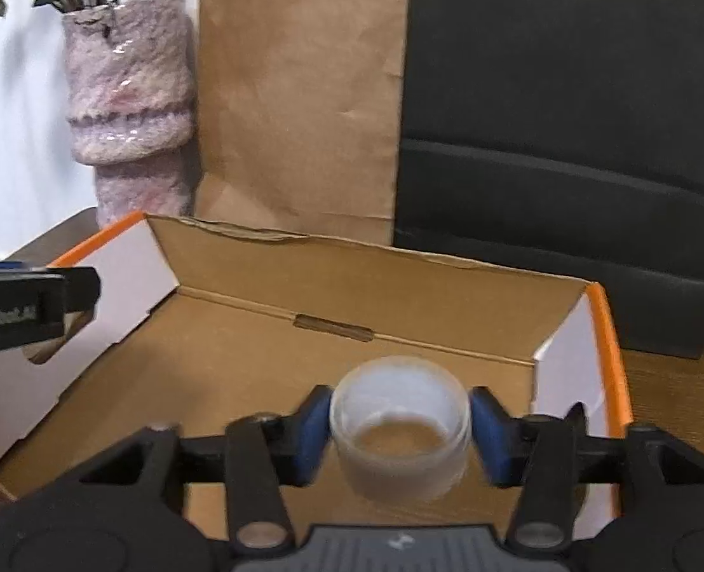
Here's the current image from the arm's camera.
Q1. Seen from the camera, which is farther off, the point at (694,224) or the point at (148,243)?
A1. The point at (148,243) is the more distant one.

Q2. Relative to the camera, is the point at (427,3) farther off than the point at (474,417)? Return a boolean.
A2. true

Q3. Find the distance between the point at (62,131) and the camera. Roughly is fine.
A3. Maybe 0.55 m.

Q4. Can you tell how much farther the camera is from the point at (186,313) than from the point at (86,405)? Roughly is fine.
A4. The point at (186,313) is farther by 0.09 m.

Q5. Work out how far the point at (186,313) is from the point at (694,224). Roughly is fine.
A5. Approximately 0.37 m.

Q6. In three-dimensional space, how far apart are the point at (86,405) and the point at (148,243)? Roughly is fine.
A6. roughly 0.14 m

